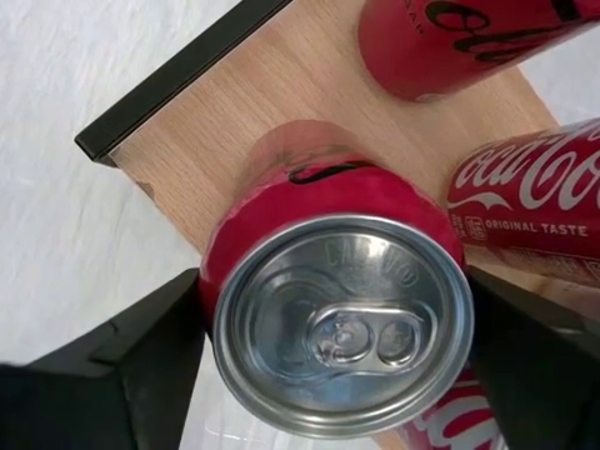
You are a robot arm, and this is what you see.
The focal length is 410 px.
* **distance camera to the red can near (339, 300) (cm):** 8.3
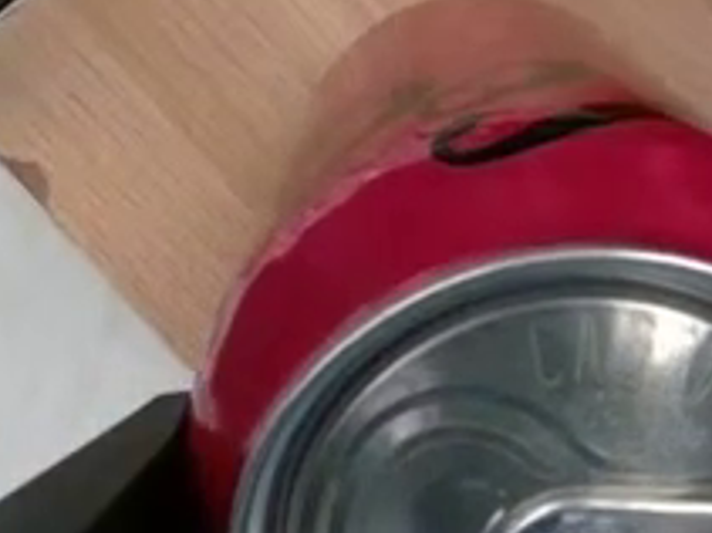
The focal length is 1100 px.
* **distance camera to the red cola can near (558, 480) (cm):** 8.2
